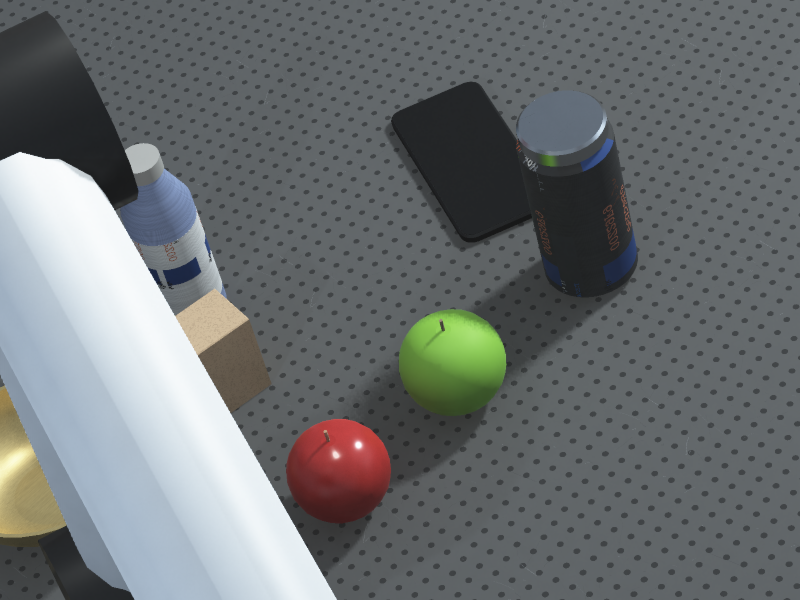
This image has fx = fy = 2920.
**Find the depth of the phone near x=466, y=160.
(a) 2.22 m (b) 1.02 m**
(a) 2.22 m

**Is point x=92, y=358 nearer to the camera than the jar near x=576, y=193, or the other way round?
(a) point x=92, y=358 (b) the jar near x=576, y=193**
(a) point x=92, y=358

**If I'm looking through this camera, how far away is point x=519, y=211?
(a) 2.17 m (b) 1.07 m**
(a) 2.17 m

**What's the depth to the bottle near x=169, y=232?
(a) 19.79 m (b) 9.36 m (c) 4.43 m (d) 2.09 m**
(d) 2.09 m

**Along the optical axis, what's the offset from point x=159, y=490 to point x=487, y=400?
(a) 0.68 m (b) 0.33 m**
(a) 0.68 m

**depth of point x=159, y=212
(a) 2.08 m (b) 4.10 m (c) 1.06 m**
(a) 2.08 m

**Distance from camera to point x=150, y=118: does it exceed 3 m?
(a) No (b) Yes**
(a) No

**Could you work out the distance between point x=159, y=490 and the phone near x=466, y=160?
(a) 0.41 m (b) 1.97 m (c) 0.90 m**
(c) 0.90 m

